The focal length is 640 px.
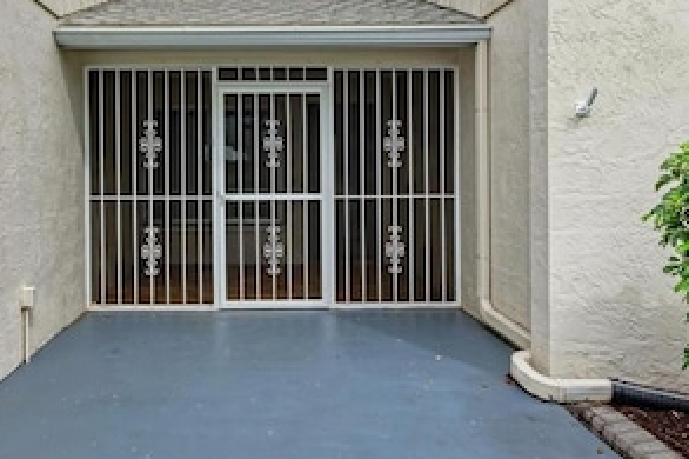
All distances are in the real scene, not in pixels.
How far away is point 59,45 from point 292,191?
9.45ft

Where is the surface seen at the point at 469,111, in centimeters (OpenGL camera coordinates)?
(124, 123, -667)

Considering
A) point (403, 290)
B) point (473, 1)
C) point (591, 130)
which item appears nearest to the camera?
point (591, 130)

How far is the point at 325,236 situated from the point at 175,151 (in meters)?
1.96

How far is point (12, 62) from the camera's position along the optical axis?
4.72 m

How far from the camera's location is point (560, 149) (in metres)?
4.51

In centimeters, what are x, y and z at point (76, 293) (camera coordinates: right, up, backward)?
(-281, -65, -644)

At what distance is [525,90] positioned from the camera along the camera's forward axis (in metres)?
5.22

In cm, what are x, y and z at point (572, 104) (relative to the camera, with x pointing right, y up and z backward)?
(151, 86, -448)

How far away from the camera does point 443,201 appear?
7146mm

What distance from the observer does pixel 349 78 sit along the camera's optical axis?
23.6 ft

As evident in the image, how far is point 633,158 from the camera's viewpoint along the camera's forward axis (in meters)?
4.54

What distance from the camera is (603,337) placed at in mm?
4676

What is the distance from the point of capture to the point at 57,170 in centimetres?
577

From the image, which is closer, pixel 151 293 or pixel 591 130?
pixel 591 130

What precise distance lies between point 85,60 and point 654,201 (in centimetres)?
537

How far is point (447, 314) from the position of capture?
22.6ft

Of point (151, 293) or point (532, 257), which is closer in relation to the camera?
point (532, 257)

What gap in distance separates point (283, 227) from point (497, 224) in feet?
9.06

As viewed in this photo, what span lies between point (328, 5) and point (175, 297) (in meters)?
3.86

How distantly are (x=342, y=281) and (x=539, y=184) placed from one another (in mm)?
3565

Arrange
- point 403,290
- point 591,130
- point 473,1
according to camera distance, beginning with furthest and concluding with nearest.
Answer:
1. point 403,290
2. point 473,1
3. point 591,130

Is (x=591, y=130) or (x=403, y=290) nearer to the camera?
(x=591, y=130)
